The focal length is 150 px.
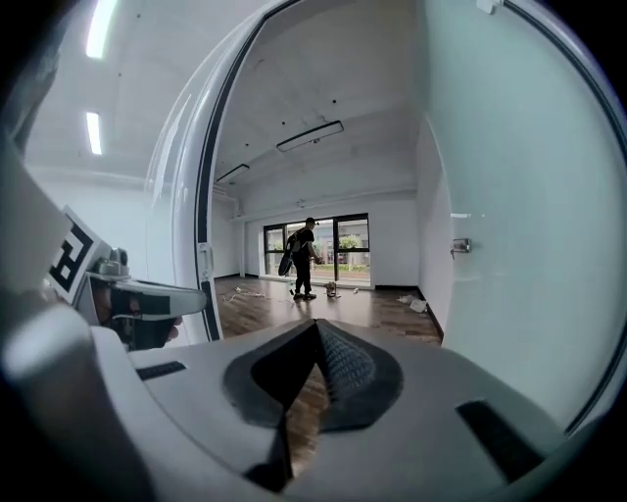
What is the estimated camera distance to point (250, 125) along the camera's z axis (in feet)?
7.37

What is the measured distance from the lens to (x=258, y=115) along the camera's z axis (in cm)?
203.5

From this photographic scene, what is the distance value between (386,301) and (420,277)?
2.935 ft

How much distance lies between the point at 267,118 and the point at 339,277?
3939 millimetres

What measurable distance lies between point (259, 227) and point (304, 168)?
2.42 m

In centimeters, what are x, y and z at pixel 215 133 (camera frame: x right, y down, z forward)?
(-24.8, -28.4, 27.1)

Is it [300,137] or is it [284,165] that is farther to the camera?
[284,165]

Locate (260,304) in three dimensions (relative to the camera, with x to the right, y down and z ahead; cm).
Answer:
(-102.7, 106.3, 259.0)

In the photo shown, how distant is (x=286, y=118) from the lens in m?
2.17

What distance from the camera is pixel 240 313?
2.18m

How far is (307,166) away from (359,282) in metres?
3.32

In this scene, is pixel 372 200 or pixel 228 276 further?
pixel 228 276

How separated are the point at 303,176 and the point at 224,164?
2264 millimetres

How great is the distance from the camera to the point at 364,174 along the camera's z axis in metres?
3.02

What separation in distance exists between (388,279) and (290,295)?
2.21m

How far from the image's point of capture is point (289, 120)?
2.22m

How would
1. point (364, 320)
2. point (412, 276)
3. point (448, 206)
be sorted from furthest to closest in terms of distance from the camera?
1. point (412, 276)
2. point (364, 320)
3. point (448, 206)

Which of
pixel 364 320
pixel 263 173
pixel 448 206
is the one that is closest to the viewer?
pixel 448 206

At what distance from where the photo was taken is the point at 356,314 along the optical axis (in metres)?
2.10

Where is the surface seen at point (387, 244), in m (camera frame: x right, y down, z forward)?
(1.605, -0.074, 3.069)

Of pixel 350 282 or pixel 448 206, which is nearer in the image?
pixel 448 206

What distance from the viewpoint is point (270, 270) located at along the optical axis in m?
4.96

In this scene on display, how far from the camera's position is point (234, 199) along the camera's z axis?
4.79m
